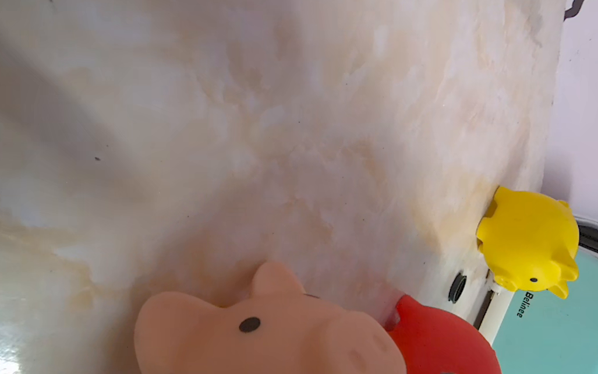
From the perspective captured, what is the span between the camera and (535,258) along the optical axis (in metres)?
0.443

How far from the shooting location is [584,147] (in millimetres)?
705

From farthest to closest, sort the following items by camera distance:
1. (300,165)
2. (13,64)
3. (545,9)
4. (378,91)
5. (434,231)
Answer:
(545,9)
(434,231)
(378,91)
(300,165)
(13,64)

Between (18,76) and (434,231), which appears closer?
(18,76)

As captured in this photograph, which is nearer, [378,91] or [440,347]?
[378,91]

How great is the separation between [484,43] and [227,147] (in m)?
0.255

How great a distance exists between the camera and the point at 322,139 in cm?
19.4

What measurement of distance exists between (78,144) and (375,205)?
0.190m

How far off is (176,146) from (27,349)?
73 mm

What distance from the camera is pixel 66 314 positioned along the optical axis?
0.414ft

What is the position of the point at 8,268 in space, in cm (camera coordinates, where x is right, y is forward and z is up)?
(-8.0, 10.9, -2.1)

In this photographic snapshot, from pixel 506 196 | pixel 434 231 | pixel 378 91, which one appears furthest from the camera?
pixel 506 196

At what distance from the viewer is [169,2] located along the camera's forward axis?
0.383 feet

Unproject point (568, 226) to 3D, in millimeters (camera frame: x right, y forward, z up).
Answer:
(314, 451, -43)

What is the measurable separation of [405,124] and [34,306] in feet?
0.704

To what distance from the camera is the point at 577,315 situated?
24.81 inches

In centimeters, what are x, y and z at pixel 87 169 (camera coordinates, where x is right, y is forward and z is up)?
(-6.2, 11.6, 0.5)

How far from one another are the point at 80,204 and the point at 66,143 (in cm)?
1.8

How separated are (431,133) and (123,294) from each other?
23.2 cm

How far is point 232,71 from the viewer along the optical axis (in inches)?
5.55

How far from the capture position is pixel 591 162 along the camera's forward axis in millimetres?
727

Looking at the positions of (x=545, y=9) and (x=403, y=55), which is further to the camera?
(x=545, y=9)

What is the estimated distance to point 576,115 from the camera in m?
0.656
